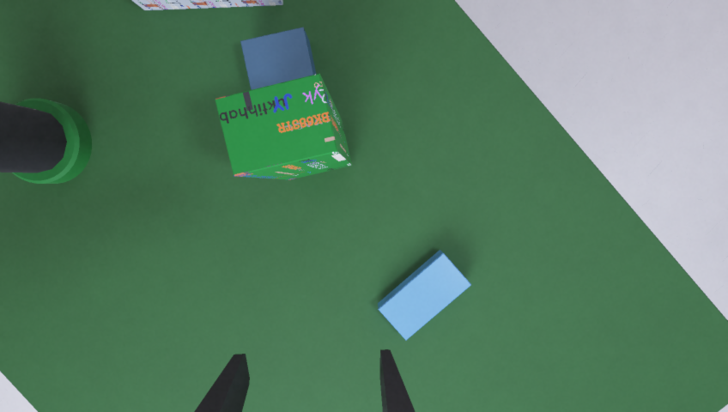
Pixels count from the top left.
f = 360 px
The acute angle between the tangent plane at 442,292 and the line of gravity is 90°.
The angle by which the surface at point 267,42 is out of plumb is 90°.
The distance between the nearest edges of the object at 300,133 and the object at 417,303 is 132 mm.
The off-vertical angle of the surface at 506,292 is 90°.
